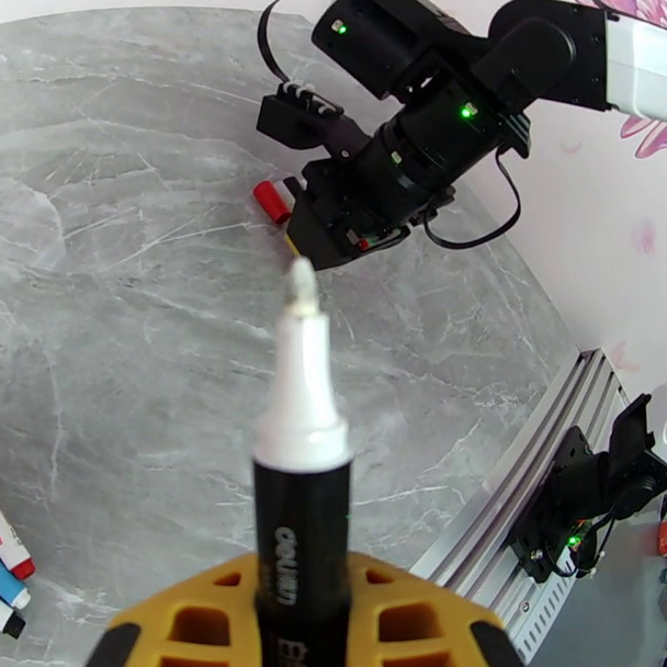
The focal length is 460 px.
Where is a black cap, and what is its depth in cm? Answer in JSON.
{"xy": [14, 623], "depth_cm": 16.3}
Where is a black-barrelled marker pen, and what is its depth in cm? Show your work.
Location: (301, 452)
Opposite edges: (253, 462), (350, 462)
Span in pixels = 350 - 253 = 97 px
True span ~ 1.3 cm
Depth = focal length * true span / span in pixels = 460 * 1.3 / 97 = 6.2 cm
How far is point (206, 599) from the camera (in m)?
0.069
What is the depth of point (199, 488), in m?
0.258
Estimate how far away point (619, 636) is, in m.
0.371
